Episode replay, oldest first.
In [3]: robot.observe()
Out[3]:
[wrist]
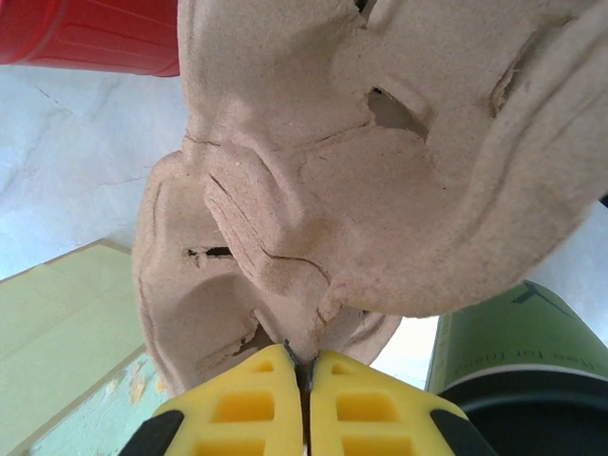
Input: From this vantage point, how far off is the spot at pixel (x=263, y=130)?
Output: 8.9 cm
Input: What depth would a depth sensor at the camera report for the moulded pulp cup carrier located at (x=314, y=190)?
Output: 8.1 cm
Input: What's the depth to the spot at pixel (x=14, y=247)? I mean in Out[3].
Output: 33.2 cm
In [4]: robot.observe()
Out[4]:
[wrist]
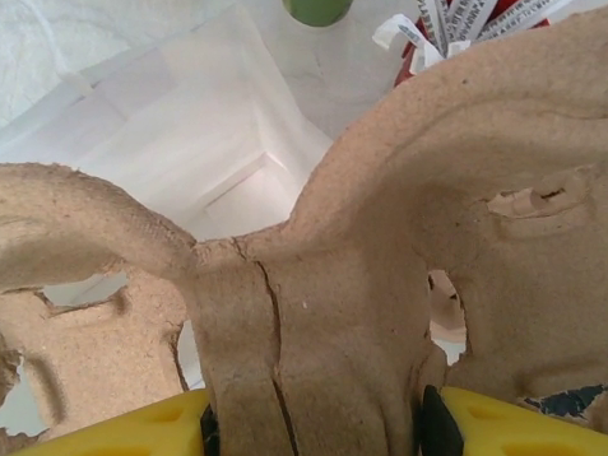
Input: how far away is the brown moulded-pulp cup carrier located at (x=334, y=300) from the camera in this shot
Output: 7.6 cm
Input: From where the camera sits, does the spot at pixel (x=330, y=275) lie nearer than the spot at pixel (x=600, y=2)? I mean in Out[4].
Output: yes
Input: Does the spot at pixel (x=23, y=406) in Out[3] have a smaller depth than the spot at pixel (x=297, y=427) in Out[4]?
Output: no
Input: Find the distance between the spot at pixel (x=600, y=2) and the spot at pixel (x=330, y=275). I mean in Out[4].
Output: 57.7 cm
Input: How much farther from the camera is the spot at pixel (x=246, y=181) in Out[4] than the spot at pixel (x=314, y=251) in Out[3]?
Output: 37.3 cm
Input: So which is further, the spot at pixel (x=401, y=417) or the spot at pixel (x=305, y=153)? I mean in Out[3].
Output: the spot at pixel (x=305, y=153)
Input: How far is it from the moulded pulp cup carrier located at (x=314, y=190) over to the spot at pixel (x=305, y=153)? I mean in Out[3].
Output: 1.0 cm
